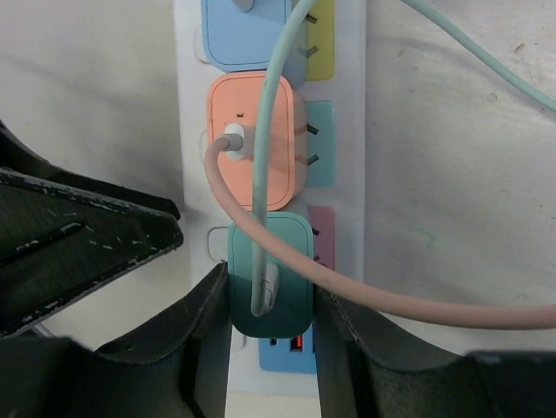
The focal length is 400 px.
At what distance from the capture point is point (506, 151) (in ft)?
0.515

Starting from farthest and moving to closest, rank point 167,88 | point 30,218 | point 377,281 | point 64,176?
point 167,88
point 64,176
point 377,281
point 30,218

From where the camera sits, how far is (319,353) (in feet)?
0.382

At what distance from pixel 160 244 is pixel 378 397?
11.8 centimetres

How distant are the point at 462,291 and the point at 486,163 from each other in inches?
2.19

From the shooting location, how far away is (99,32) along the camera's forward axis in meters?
0.276

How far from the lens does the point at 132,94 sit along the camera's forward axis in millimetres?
268

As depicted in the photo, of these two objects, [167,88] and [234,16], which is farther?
[167,88]

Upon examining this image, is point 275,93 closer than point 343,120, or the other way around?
point 275,93

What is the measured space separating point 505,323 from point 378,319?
2.7cm

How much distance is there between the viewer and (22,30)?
1.073ft

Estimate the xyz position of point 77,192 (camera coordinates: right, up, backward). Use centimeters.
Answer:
(-7.3, 0.6, -14.4)

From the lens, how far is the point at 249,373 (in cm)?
18.6

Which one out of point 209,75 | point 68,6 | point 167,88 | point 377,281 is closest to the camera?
point 209,75

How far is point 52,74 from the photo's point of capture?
1.027 feet

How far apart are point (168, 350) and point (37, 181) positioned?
10.2 centimetres

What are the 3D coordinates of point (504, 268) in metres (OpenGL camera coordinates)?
(0.094, -0.024, -0.163)

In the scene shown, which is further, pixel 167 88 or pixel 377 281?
pixel 167 88

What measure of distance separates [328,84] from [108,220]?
105 millimetres

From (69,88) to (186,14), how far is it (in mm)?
180

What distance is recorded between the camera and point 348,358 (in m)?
0.068

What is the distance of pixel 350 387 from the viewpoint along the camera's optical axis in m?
0.066

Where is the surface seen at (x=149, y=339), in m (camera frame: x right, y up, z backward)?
(-0.025, -0.026, -0.077)
